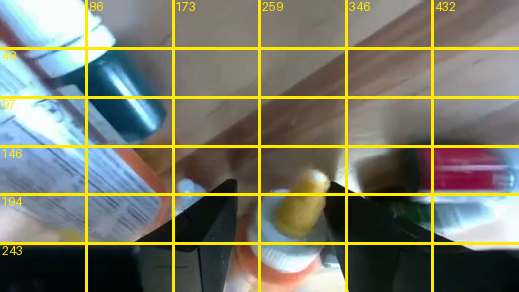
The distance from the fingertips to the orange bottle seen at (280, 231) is 18 mm.
